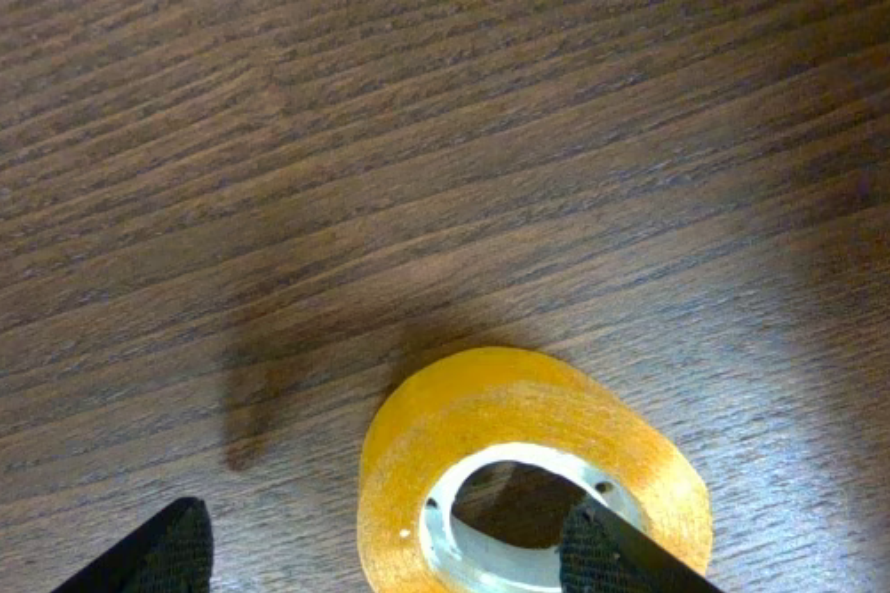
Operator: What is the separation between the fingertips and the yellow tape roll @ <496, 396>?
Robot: Approximately 1.2 inches.
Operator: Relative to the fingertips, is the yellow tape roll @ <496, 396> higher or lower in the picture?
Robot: Higher.
